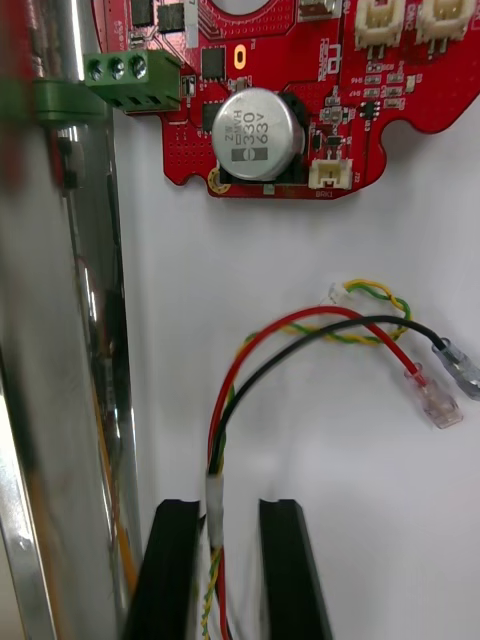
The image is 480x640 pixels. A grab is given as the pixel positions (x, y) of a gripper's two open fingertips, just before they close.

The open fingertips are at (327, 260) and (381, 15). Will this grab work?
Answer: No

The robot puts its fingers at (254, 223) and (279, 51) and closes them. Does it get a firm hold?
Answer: Yes

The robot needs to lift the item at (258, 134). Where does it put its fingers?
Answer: [[258, 250], [286, 17]]

